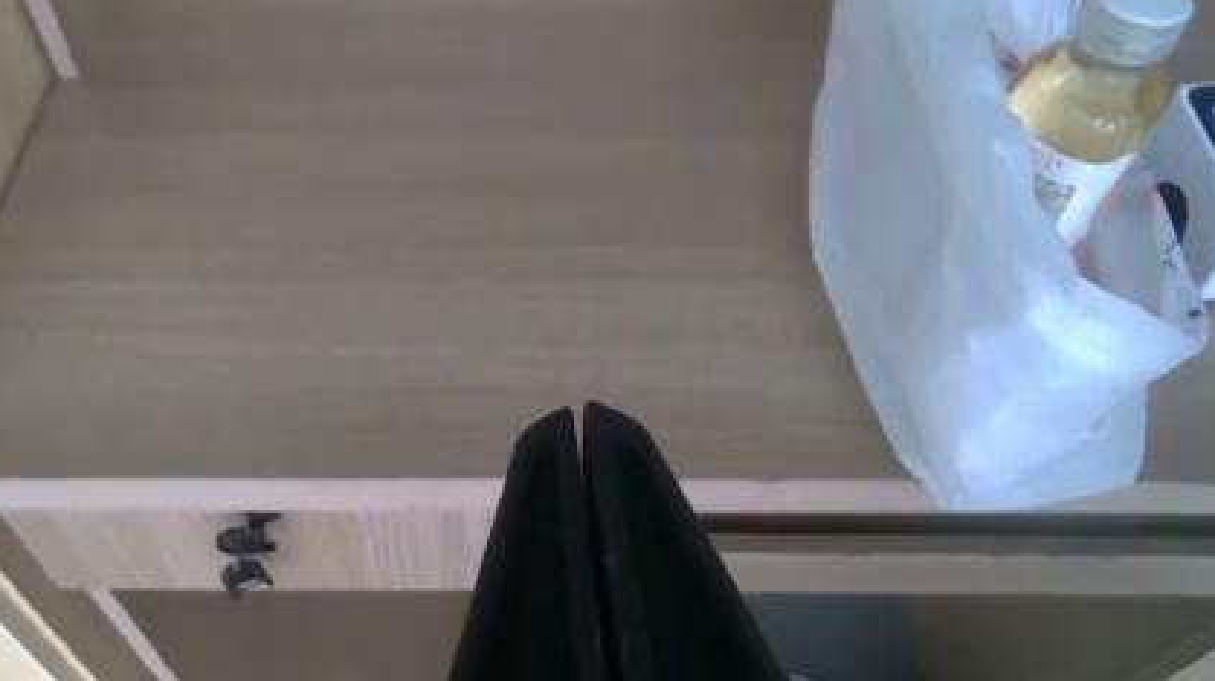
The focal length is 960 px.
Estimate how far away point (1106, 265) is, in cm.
52.6
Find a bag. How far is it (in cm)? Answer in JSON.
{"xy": [1010, 352], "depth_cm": 39.7}
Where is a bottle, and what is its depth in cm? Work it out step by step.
Position in the image: (1094, 88)
Opposite edges: (1035, 56), (1149, 130)
Apparent size = √((1149 − 1035)² + (130 − 56)²) = 136 px
Physical size ≈ 5.9 cm
Distance from the camera = focal length × physical size / apparent size = 960 × 5.9 / 136 = 41.6 cm
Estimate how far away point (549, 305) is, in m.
0.551
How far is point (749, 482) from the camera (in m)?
0.481
